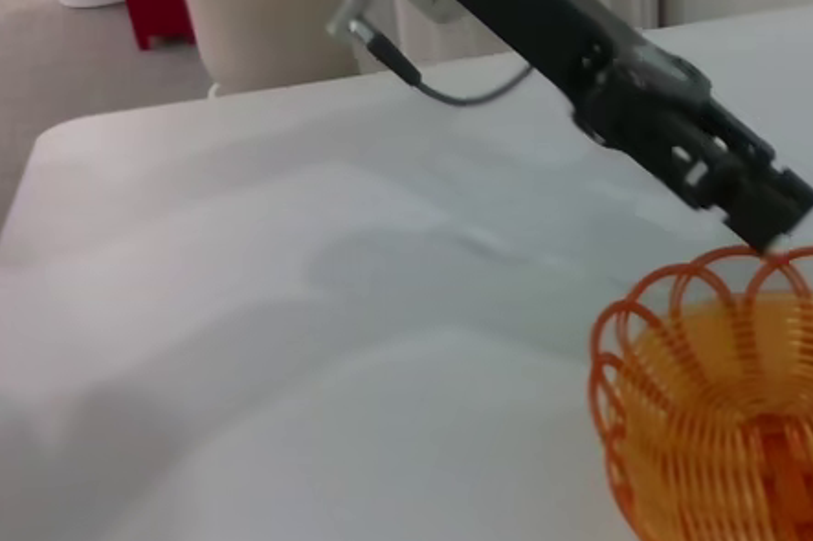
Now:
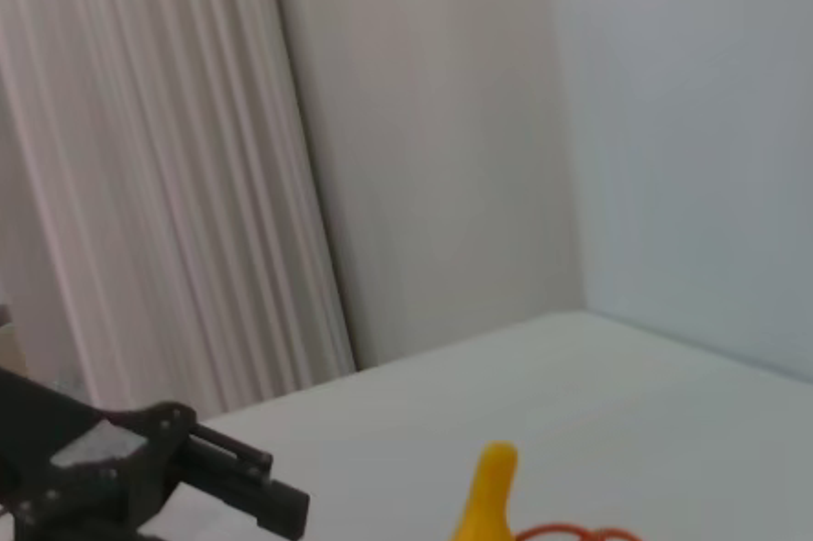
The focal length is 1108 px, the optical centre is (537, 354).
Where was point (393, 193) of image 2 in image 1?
out of view
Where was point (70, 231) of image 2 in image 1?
out of view
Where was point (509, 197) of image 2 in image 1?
out of view
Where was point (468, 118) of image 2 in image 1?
out of view
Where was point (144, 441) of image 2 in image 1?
moved
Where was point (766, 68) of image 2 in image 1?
out of view
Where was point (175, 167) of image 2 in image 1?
out of view
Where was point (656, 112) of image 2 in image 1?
out of view
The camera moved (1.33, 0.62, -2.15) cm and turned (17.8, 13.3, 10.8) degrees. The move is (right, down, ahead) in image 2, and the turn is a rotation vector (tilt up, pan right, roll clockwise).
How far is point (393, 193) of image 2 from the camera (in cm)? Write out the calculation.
In image 1: out of view, so can't triangulate
Depth ≈ 114.3 cm
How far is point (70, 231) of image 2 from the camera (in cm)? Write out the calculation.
In image 1: out of view, so can't triangulate
Depth ≈ 119.0 cm
